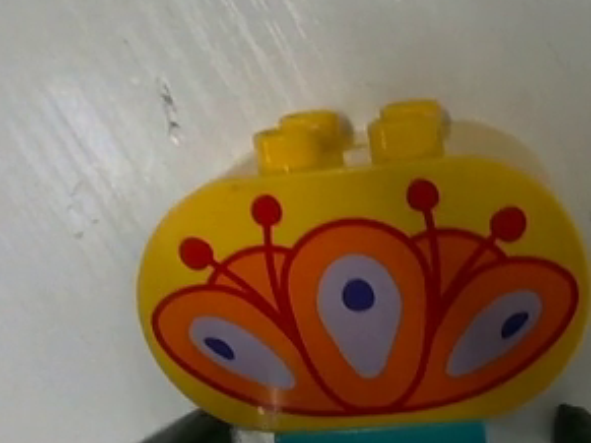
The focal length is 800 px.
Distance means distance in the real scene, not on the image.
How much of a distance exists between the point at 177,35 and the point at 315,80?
2.3cm

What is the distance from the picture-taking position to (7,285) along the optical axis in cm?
15.3

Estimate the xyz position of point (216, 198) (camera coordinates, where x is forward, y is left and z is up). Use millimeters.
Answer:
(108, 10, 3)

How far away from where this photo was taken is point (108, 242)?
147mm

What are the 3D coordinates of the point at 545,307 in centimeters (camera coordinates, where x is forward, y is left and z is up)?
(10.4, -3.4, -1.2)

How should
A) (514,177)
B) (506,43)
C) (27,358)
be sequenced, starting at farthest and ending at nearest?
(27,358)
(506,43)
(514,177)

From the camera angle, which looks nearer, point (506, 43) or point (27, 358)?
point (506, 43)

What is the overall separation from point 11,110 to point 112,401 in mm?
55

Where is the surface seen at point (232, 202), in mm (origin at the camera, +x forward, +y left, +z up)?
(108, 8, 2)

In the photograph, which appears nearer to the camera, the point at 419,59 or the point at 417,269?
the point at 417,269

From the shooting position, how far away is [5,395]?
160 millimetres

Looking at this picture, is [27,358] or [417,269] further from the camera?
[27,358]

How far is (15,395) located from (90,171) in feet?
0.16

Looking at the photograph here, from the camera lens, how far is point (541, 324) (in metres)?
0.10

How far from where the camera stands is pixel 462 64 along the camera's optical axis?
12.6 cm

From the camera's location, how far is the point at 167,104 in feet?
0.45

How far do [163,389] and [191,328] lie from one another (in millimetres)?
44

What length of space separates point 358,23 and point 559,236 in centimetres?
4.8

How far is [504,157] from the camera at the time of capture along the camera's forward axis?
0.12 meters

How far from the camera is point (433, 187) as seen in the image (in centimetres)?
10.2

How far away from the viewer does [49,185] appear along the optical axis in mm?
146

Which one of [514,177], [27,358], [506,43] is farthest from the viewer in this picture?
[27,358]

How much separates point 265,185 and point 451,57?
0.133 feet
